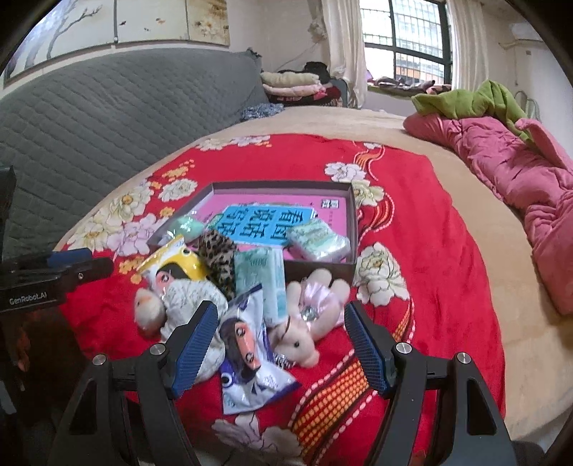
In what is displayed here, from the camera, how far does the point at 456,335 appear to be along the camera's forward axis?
0.578 ft

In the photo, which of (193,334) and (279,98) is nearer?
(193,334)

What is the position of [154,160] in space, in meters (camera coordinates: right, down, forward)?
(-0.519, -0.344, 0.742)

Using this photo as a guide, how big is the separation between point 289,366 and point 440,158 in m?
0.827

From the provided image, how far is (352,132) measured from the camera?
0.827m

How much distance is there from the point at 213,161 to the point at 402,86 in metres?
2.805

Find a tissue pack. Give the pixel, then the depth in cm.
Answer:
[261, 276], 20.4 cm

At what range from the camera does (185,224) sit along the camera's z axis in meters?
0.310

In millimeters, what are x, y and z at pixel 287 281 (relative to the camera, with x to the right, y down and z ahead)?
(6, 41, 257)

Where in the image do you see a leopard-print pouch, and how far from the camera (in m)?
[218,257], 0.228 m

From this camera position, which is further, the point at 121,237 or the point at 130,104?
the point at 130,104

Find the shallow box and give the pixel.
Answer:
(353, 214)

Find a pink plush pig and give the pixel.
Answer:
(308, 323)

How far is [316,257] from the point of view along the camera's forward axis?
0.252 meters

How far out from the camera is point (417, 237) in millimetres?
307

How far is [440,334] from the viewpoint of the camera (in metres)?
0.182

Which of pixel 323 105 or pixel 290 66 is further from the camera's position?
pixel 290 66

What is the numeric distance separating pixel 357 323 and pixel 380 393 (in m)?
0.038

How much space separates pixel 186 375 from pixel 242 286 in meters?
0.146

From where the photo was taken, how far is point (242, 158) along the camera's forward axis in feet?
1.984

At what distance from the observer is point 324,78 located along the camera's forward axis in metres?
1.902
